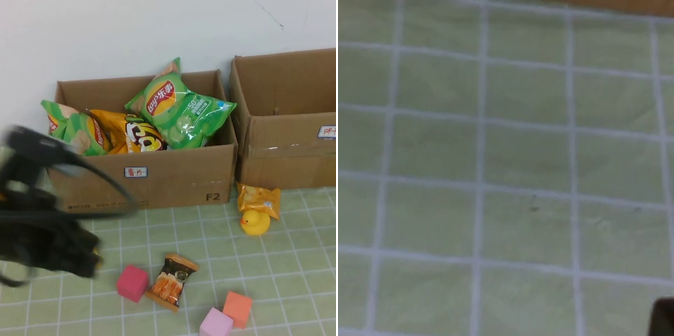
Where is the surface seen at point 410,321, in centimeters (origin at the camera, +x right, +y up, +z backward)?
(-4.5, -7.2, -31.5)

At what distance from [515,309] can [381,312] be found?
63 millimetres

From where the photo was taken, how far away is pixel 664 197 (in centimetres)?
36.8

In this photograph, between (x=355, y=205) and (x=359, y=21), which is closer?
(x=355, y=205)

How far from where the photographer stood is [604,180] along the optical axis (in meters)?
0.366

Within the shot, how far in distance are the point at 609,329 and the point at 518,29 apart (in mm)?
177

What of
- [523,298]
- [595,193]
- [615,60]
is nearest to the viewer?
[523,298]

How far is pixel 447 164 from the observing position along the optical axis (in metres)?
0.353

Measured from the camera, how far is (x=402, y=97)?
36.6 cm

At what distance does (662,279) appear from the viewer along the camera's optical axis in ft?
1.140

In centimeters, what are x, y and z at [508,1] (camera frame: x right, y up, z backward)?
(0.1, 9.9, -40.6)

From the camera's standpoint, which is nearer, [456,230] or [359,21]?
[456,230]

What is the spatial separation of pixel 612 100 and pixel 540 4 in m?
0.074

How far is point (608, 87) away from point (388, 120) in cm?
12.6

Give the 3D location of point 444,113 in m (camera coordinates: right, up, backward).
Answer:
(-0.033, 0.030, -0.366)

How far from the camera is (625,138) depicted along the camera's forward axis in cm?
38.0

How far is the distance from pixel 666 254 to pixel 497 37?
151mm

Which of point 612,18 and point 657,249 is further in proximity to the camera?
point 612,18

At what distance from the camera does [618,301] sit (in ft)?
1.110

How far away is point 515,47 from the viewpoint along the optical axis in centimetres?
39.3

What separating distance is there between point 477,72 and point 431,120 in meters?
0.042

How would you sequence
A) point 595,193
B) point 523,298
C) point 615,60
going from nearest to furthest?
point 523,298
point 595,193
point 615,60

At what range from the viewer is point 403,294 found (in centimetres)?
32.0
